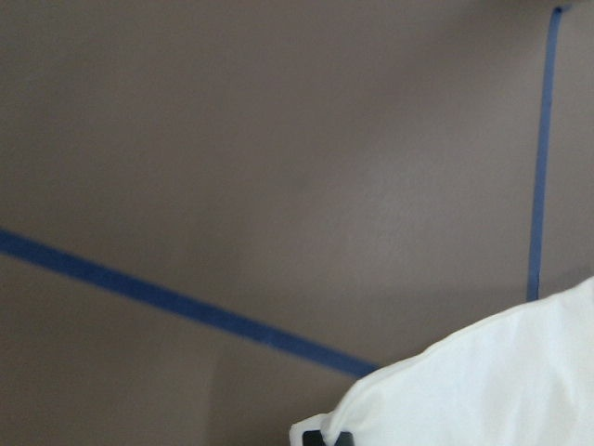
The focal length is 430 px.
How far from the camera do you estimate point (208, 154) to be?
0.25m

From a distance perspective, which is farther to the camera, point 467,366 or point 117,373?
point 467,366

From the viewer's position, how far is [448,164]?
12.34 inches

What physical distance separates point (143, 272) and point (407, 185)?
179 mm

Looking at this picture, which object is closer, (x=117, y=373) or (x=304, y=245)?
(x=117, y=373)

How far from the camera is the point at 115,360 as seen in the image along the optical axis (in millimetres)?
203

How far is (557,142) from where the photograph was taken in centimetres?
36.3

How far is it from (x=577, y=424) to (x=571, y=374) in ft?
0.10

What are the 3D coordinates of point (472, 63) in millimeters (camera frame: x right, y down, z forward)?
(145, -134, 356)

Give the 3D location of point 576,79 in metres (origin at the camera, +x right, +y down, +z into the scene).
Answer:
(0.259, -0.135, 0.398)

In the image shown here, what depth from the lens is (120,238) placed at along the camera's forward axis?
221mm

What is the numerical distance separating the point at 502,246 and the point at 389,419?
157 mm

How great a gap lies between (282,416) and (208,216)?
0.370 ft

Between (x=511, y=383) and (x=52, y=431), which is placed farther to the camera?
(x=511, y=383)

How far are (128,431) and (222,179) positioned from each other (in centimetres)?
13.6

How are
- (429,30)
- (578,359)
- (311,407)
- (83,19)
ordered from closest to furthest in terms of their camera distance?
(311,407) → (83,19) → (578,359) → (429,30)

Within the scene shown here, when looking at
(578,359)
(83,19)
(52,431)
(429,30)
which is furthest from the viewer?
(429,30)

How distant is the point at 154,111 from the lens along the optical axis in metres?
0.25

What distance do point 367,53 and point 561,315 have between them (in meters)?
0.23

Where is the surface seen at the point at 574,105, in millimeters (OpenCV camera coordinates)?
(249, -108, 386)

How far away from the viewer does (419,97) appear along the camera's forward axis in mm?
324

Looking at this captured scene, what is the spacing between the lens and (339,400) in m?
0.23

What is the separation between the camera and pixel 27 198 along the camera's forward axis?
8.40 inches
